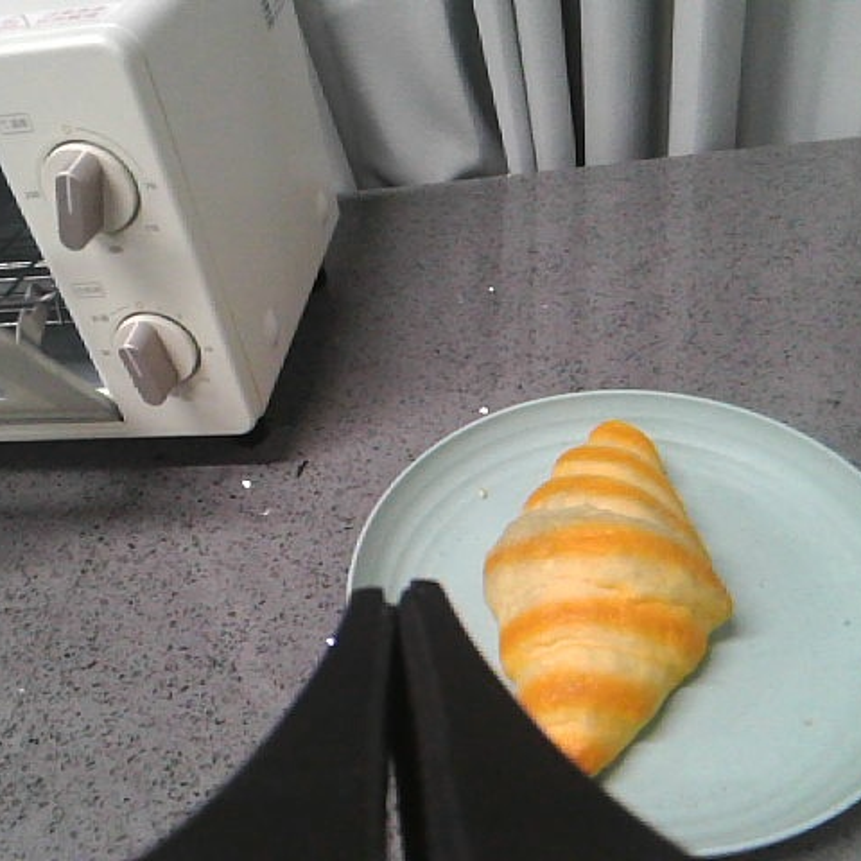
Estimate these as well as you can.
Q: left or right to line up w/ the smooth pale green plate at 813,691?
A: Right.
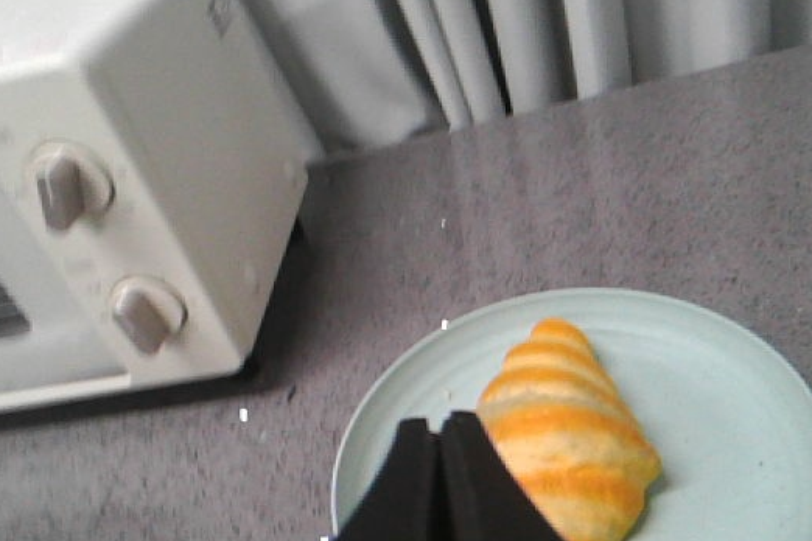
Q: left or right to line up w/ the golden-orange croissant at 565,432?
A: Right.
